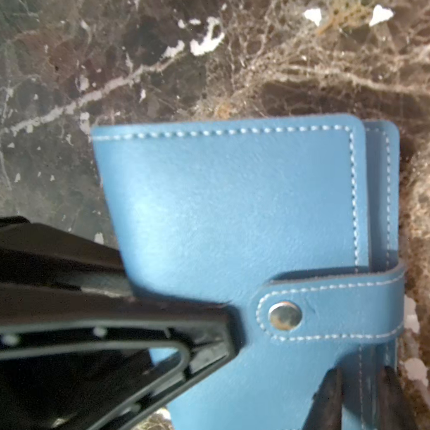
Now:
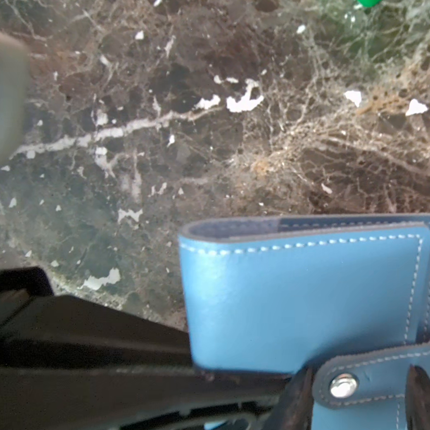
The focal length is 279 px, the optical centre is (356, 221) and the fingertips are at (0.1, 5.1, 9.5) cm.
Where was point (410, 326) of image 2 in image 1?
[359, 248]
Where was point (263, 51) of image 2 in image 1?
out of view
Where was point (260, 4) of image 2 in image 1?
out of view
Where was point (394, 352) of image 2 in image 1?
[342, 280]
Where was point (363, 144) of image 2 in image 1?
[325, 67]
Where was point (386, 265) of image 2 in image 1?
[315, 164]
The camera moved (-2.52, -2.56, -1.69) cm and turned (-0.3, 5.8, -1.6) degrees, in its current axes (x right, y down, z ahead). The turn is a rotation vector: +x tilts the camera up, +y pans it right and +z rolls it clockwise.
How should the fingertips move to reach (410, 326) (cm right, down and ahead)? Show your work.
Same point in image 1: (359, 248)
Lens distortion: small
Corrected for the turn = (359, 248) rotated by (0.3, -5.8, 1.6) degrees = (330, 246)
Parallax in x = 330 - 410 = -80 px
Pixels from centre = 330 - 356 = -26 px
Depth = (focal length * move right - pixels from centre * move ahead) / parallax = (279 * (-2.52) - (-26) * (-1.69)) / (-80) = (-703.08 - 43.94) / (-80) = -747.02 / (-80) = 9.3 cm
Right of the camera ≈ 1.8 cm
Down from the camera ≈ 3.3 cm
From the fingertips = (right, down, depth) - fingertips = (1.8, 3.3, 9.3) - (0.1, 5.1, 9.5) = (1.7, -1.8, -0.2) cm
If I closed now, would that point be between the fingertips? maybe
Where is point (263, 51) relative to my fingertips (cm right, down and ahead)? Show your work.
Same point in image 1: out of view, so can't triangulate
Depth ≈ 13.7 cm
Right of the camera ≈ -4.6 cm
Down from the camera ≈ -7.8 cm
From the fingertips = (right, down, depth) - fingertips = (-4.6, -7.8, 13.7) - (0.1, 5.1, 9.5) = (-4.7, -12.9, 4.2) cm
If I closed now, would that point be between the fingertips? no
